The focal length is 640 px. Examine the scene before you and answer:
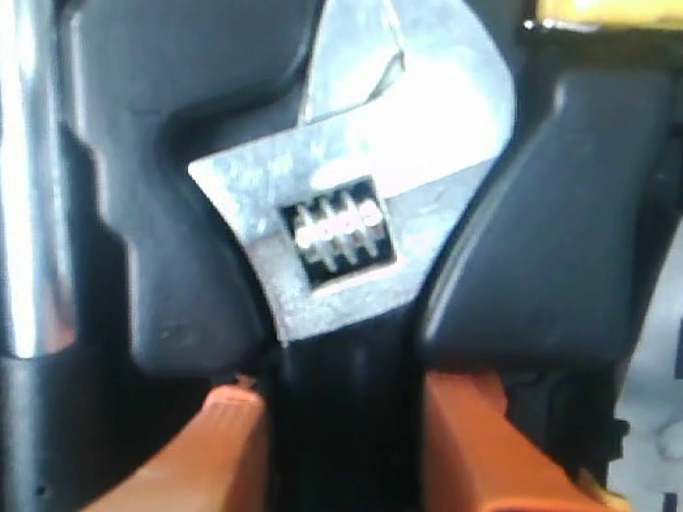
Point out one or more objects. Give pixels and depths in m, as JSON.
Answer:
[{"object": "adjustable wrench", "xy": [355, 200], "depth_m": 0.095}]

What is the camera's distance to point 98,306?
0.10m

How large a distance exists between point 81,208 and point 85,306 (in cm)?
1.5

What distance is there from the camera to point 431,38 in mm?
91

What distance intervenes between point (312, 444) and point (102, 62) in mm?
66

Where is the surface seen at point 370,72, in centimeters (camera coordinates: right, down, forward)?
(0.4, -2.6, 9.1)

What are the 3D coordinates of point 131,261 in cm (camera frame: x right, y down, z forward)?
(-3.0, 0.1, 9.4)

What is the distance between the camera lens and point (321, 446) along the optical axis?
0.11m

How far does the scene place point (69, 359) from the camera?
10.1cm

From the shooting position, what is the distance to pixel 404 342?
0.10 metres

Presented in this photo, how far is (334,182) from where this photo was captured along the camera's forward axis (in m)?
0.09

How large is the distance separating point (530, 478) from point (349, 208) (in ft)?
0.14

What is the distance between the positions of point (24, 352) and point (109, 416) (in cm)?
1.7

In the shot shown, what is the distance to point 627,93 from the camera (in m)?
0.09

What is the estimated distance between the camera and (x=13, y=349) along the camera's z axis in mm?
98
